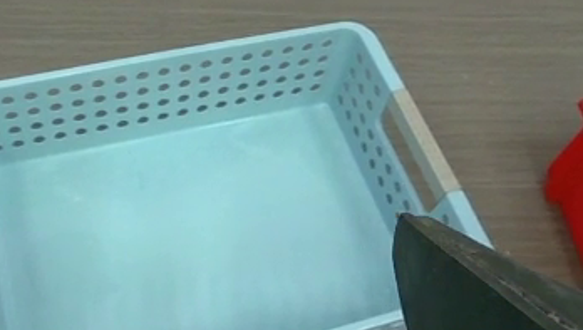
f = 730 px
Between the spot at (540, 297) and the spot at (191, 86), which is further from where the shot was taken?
spot at (191, 86)
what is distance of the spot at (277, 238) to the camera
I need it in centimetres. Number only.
50.4
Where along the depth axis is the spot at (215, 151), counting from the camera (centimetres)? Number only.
53.2
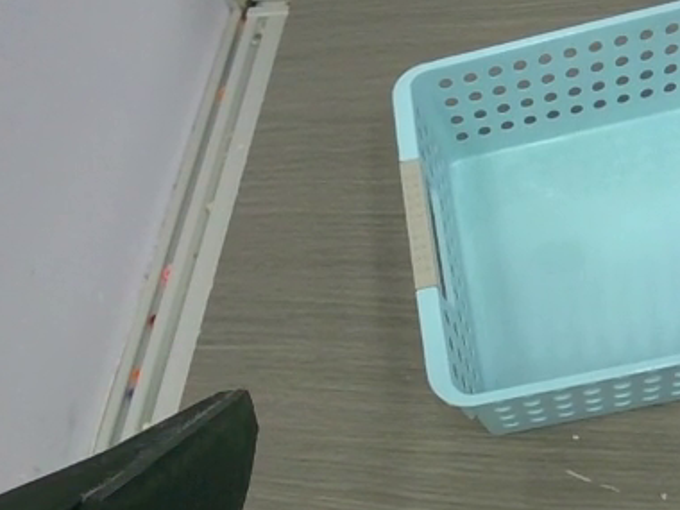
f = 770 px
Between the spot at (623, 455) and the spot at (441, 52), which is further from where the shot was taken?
spot at (441, 52)
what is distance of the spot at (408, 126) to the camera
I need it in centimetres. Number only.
43.3
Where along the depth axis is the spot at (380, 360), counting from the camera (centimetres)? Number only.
46.2
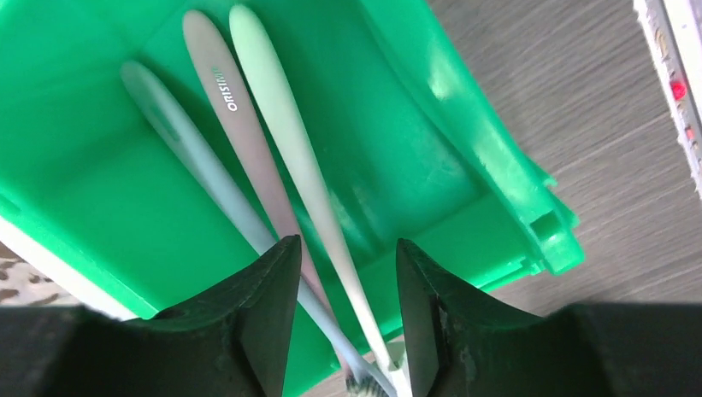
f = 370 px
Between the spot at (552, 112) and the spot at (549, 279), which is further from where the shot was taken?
spot at (549, 279)
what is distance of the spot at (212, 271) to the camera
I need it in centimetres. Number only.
14.6
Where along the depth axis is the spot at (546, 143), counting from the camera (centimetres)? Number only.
16.3
